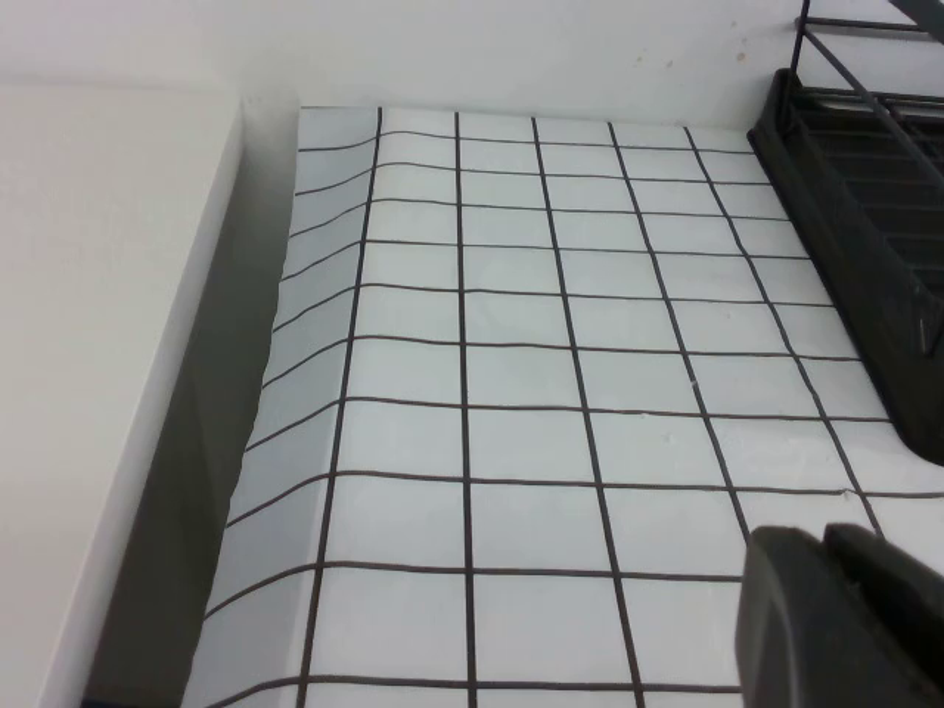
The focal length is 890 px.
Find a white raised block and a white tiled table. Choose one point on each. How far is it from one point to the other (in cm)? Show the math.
White raised block: at (103, 370), depth ≈ 36.4 cm
White tiled table: at (516, 384), depth ≈ 37.9 cm
Difference in the image plane ≈ 16.7 cm
Depth difference = 37.9 - 36.4 = 1.5 cm
Straight-line distance = √(difference in the image plane² + depth difference²) = √(16.7² + 1.5²) = 16.8 cm
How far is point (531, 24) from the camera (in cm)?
55.1
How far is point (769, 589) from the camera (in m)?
0.104
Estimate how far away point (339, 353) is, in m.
0.385
